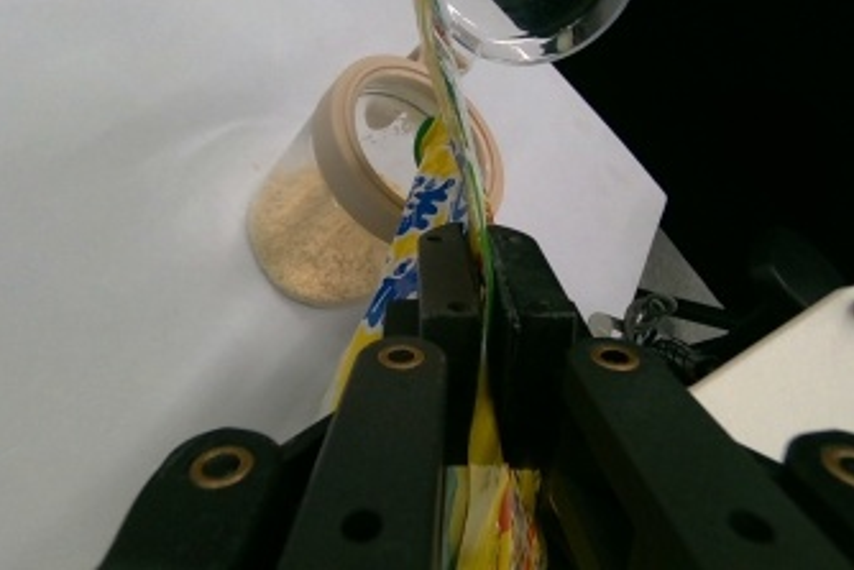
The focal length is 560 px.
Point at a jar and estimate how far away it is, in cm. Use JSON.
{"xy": [323, 213], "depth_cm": 21.0}
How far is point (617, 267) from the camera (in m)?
0.416
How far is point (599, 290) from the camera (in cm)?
39.5
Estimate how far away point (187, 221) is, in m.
0.249
